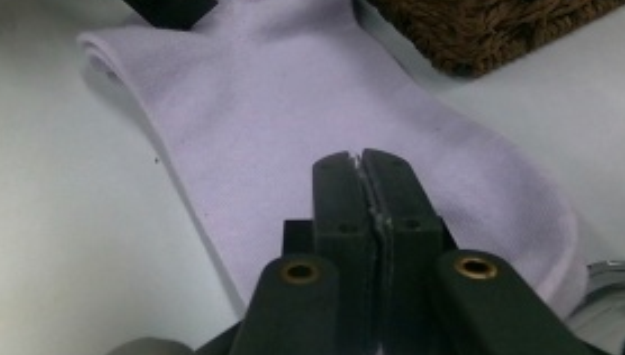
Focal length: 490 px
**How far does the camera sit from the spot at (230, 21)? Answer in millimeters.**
approx. 176 mm

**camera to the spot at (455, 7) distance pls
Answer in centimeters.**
approx. 14.7 cm

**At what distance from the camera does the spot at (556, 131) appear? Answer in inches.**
approx. 6.1 in

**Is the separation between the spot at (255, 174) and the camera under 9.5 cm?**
no

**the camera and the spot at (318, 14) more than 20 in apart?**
no

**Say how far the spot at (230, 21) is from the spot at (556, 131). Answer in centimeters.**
approx. 11.7 cm

